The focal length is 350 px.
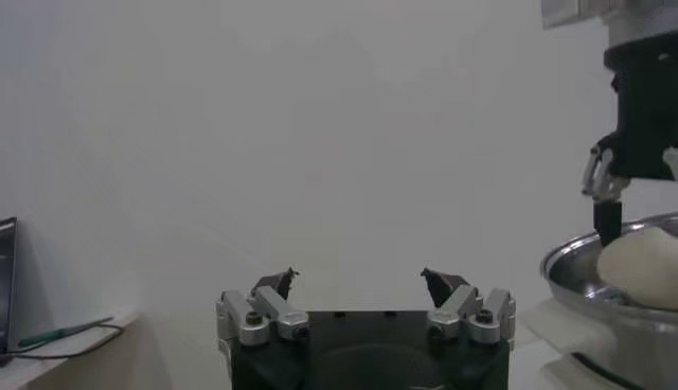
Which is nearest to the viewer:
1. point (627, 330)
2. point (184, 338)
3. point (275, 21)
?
point (627, 330)

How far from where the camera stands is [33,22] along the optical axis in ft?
2.043

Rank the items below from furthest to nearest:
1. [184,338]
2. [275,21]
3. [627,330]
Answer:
[184,338] > [275,21] > [627,330]

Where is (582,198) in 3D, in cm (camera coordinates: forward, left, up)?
(62.8, -43.9, -0.4)

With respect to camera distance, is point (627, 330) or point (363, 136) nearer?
point (627, 330)

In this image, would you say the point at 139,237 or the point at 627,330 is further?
the point at 139,237

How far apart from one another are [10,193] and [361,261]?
26.83 inches

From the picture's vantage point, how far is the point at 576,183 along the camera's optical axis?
0.626 meters

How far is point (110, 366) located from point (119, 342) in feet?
0.177

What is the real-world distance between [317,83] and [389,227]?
28.9cm

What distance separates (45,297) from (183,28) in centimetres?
58.4

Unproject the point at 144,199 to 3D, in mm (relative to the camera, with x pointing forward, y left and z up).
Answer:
(649, 367, -6)

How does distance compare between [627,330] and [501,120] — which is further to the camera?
[501,120]

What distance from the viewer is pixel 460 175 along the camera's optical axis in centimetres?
62.8

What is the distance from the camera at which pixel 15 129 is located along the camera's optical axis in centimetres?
64.6

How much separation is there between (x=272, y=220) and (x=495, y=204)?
0.408 m

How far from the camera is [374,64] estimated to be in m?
0.612

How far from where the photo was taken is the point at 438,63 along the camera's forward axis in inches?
24.01

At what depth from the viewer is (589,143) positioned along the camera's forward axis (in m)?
0.619

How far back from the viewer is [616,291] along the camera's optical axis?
0.410m

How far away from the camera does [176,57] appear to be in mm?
621

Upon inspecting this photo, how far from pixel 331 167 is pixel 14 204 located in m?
0.611

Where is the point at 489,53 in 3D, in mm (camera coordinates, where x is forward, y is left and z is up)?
(607, -262, 250)
